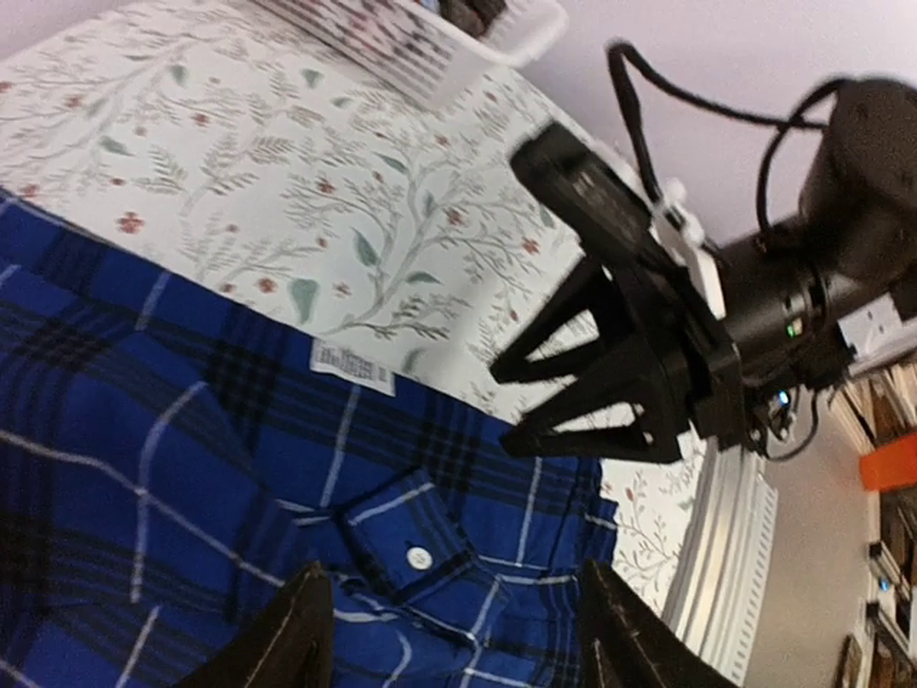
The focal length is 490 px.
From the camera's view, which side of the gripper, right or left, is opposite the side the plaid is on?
Right

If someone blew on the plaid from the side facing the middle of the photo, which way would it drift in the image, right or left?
Left

